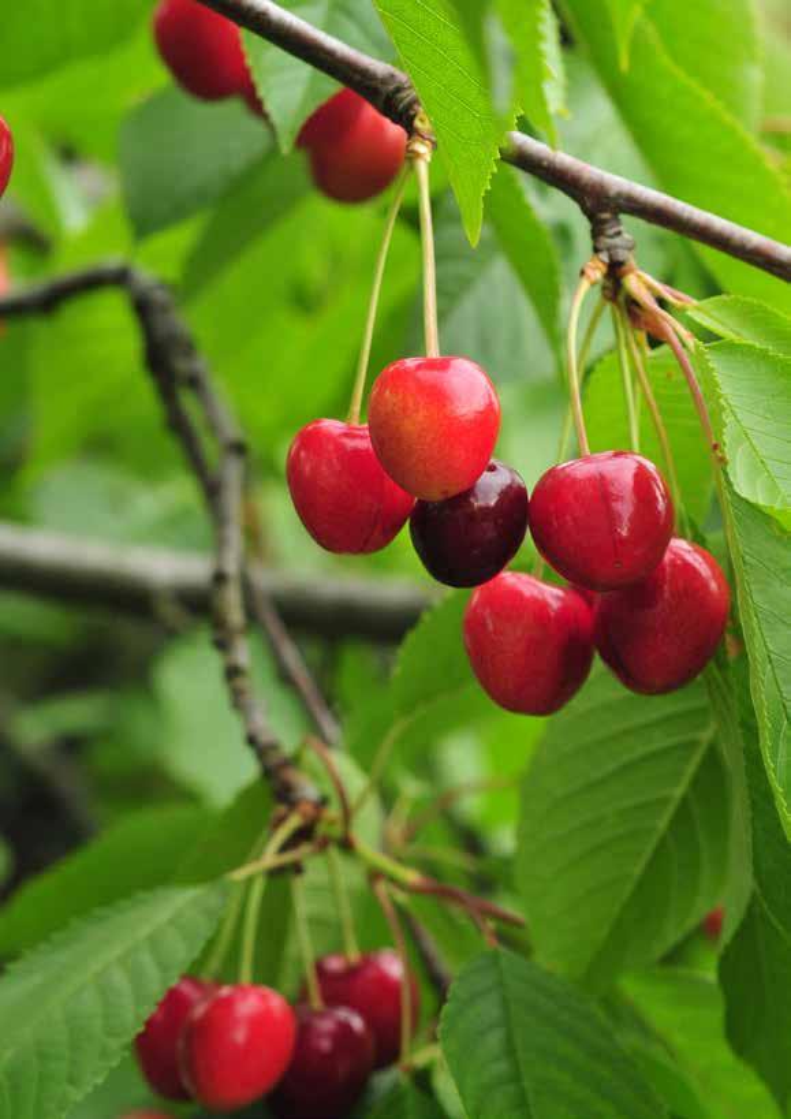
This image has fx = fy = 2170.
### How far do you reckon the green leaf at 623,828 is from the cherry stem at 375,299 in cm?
12.3 centimetres

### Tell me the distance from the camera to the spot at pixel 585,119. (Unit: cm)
47.2 centimetres

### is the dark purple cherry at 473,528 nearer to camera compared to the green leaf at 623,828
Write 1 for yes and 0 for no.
1

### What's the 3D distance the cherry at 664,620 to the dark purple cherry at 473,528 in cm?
3.2 centimetres

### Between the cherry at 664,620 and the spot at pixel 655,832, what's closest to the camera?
the cherry at 664,620

